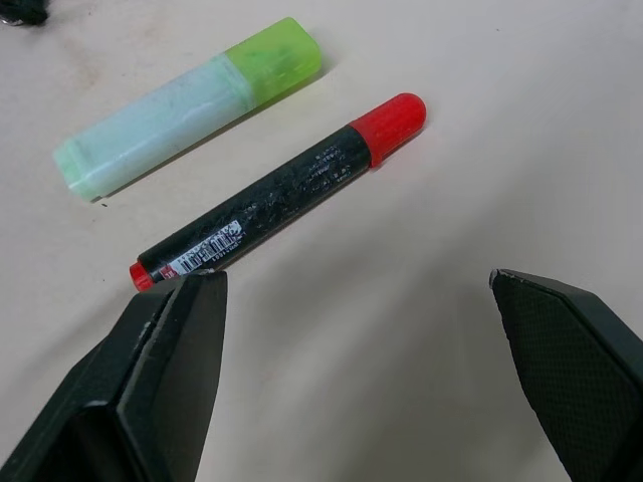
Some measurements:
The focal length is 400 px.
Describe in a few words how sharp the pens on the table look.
Fairly sharp, slightly soft
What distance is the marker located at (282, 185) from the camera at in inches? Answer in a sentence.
From the viewpoint of this photo, the marker located at (282, 185) is 5.0in away.
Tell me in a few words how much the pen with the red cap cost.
Can't tell from the photo
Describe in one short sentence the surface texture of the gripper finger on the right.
Its inner face has a fine, grid-like texture.
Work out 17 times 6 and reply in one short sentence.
17 times 6 is 102.
